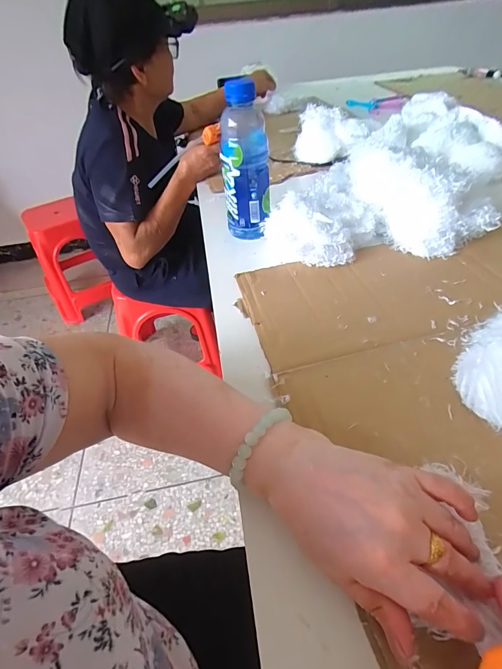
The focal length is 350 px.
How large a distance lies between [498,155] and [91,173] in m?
0.83

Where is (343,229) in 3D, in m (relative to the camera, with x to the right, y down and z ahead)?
(0.132, -0.150, 0.497)

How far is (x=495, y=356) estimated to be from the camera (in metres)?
0.32

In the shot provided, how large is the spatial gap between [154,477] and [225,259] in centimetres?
84.9

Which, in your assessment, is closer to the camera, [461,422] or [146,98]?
[461,422]

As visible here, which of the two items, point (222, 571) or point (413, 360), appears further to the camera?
point (222, 571)

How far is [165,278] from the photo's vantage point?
0.97m

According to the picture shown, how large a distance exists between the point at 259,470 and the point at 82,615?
124 millimetres

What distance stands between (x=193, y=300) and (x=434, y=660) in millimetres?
861

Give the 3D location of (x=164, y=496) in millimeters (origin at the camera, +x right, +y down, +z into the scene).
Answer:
(-269, 501, 1075)

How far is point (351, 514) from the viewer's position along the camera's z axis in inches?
8.12

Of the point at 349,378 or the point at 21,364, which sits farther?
the point at 349,378

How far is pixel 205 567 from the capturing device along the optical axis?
0.46 meters

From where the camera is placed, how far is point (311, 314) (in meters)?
0.42

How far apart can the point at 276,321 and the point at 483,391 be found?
0.728 feet

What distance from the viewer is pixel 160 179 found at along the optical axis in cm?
72.9

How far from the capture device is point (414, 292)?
0.45m

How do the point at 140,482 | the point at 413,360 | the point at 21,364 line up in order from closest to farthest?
the point at 21,364
the point at 413,360
the point at 140,482

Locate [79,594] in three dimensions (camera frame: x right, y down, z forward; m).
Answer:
(-0.090, 0.136, 0.181)

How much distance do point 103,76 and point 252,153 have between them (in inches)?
19.26

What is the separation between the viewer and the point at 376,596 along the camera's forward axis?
0.650 feet

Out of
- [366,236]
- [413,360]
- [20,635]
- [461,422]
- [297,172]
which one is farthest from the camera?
[297,172]

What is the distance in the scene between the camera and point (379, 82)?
60.81 inches
